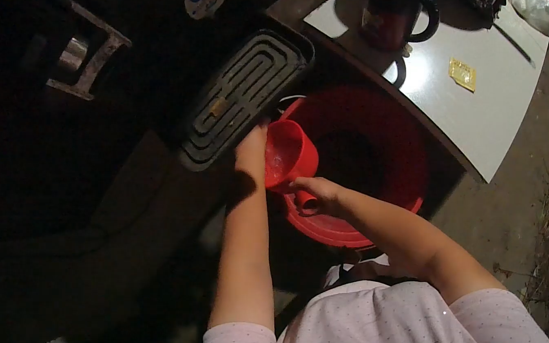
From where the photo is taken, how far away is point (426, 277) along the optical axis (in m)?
0.258

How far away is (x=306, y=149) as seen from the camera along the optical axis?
56.3 centimetres

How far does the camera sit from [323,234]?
0.751 m

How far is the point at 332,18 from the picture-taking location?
63.2 cm

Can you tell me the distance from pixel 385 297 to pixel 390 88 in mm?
560

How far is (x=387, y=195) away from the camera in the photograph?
1.482 meters

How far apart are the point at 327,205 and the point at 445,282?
0.812 feet

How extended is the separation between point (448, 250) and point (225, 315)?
0.280 m

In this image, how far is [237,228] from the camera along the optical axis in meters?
0.326

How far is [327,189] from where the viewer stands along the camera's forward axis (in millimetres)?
427

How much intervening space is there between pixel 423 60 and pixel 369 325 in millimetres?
1353

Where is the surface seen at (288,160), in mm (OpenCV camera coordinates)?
(37, -29, 646)

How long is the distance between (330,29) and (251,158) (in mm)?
490

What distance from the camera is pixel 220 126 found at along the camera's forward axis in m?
0.243

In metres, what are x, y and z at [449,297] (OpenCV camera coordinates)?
(0.187, 0.138, 0.196)

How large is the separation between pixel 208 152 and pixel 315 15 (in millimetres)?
636

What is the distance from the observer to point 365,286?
321 mm

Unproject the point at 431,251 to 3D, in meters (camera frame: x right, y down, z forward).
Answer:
(0.195, 0.101, 0.256)
